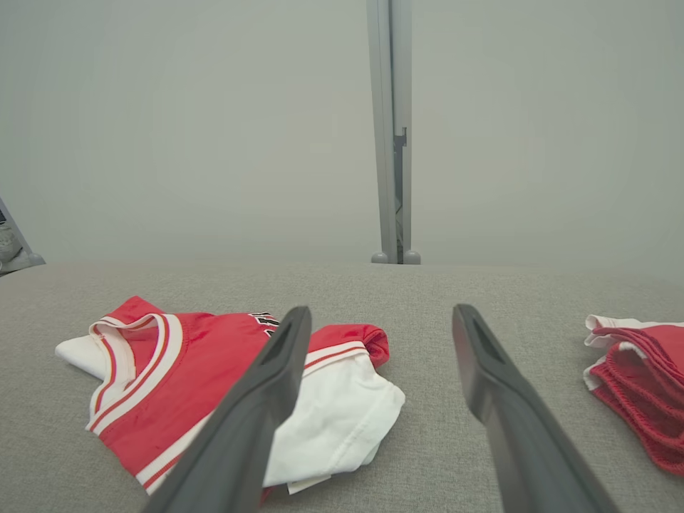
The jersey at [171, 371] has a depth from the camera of 10.8 inches.
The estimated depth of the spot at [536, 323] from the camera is 13.2 inches.
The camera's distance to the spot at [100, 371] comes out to 12.6 inches.
